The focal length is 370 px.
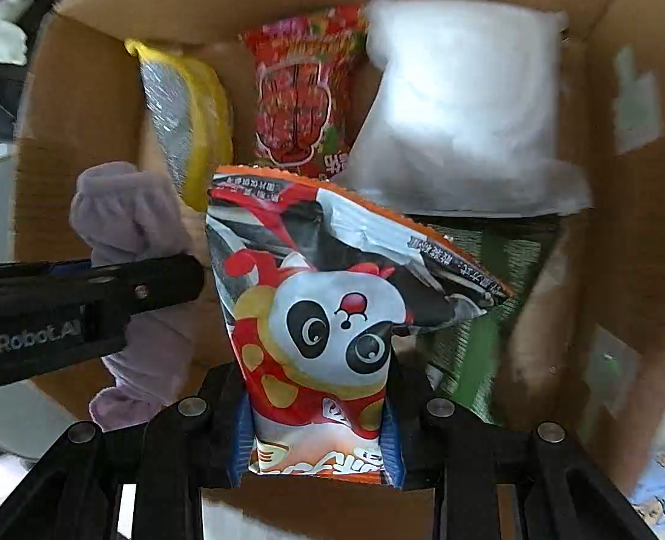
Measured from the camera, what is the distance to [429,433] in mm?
75

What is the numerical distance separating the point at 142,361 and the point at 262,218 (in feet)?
0.312

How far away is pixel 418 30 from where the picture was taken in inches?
5.26

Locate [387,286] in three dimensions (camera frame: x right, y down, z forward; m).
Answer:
(0.012, 0.004, 0.083)

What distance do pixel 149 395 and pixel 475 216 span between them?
164mm

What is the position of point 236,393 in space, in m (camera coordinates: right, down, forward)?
(-0.023, 0.030, 0.085)

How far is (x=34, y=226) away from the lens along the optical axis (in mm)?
187

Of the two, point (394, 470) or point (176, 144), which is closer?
point (394, 470)

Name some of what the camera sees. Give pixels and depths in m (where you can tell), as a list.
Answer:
- box (645, 167)
- panda snack bag (317, 313): 0.084 m

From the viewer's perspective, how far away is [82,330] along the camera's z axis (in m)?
0.071

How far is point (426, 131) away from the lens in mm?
142

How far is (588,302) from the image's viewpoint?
0.166 meters

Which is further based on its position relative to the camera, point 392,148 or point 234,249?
point 392,148

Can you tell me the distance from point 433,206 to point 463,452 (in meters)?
0.118

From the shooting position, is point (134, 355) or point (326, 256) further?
point (134, 355)

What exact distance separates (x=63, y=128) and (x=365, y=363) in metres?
0.246

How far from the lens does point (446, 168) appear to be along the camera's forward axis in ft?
0.479

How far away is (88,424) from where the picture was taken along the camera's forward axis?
6.6 cm
